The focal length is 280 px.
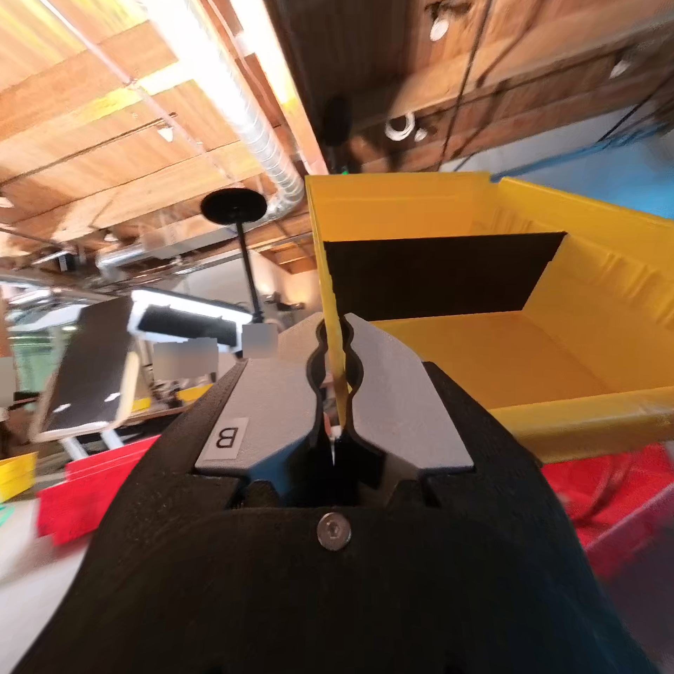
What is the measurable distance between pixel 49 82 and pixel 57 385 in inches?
107.73

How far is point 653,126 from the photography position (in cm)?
387.0

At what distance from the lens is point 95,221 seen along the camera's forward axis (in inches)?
139.37

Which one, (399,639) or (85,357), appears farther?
(85,357)

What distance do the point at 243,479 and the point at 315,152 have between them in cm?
303.1

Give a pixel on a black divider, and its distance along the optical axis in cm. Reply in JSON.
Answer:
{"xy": [437, 273], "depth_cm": 22.8}

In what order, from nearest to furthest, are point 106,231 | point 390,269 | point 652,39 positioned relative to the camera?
point 390,269, point 652,39, point 106,231

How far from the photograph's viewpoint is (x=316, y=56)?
249.1 centimetres

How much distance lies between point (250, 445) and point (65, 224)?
5.163 meters

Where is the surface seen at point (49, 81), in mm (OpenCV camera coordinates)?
(-2170, -1926, 2135)

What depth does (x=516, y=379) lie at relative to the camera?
204mm

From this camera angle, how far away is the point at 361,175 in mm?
297

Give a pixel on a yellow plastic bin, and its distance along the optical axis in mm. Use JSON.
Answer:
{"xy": [474, 357], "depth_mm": 221}

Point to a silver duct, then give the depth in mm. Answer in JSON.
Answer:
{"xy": [270, 146], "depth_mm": 2340}

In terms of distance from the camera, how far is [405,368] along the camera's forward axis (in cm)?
9.2

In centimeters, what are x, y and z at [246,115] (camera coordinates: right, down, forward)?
(-63.8, -155.9, 198.9)

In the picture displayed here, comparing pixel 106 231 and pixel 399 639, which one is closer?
pixel 399 639

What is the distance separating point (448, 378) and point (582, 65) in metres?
5.184

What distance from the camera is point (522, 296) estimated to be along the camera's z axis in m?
0.252

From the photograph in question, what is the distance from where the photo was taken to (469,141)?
3932 mm
